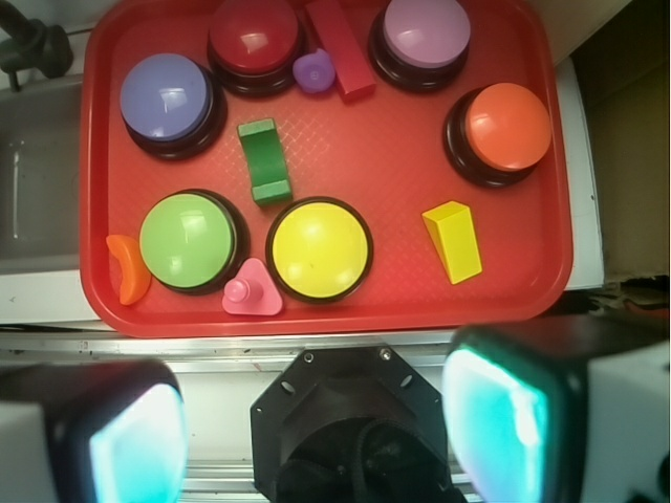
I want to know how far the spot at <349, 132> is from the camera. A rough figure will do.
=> 11 inches
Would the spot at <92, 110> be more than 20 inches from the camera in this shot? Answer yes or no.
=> no
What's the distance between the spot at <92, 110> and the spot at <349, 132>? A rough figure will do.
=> 9 inches
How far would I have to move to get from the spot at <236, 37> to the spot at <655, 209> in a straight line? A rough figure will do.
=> 14 inches
